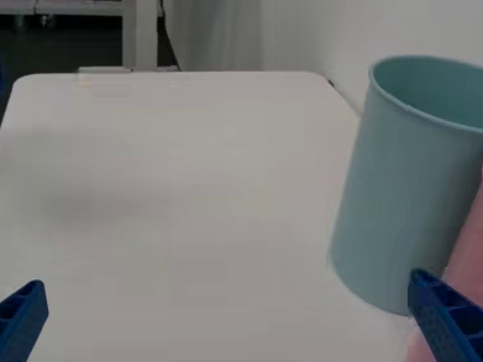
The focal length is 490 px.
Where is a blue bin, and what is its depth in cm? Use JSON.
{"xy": [420, 150], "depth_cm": 40.1}
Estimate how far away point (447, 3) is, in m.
0.643
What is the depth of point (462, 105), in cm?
51.3
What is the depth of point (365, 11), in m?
0.849
